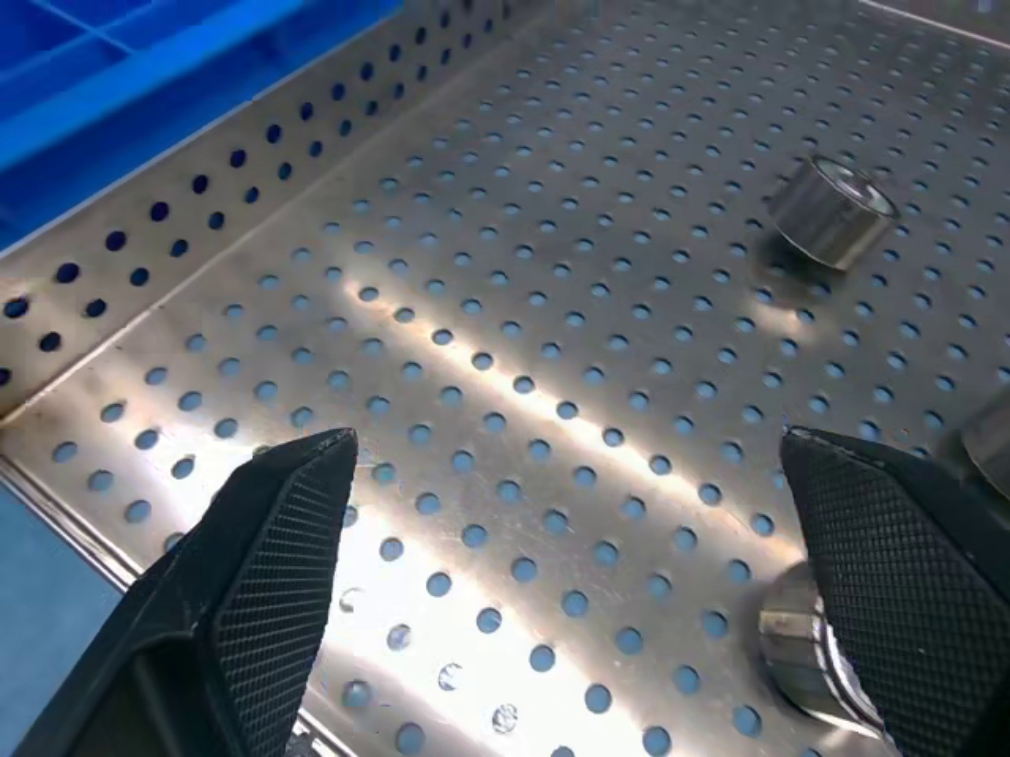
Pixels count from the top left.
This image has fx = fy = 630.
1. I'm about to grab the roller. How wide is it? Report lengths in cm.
3.6
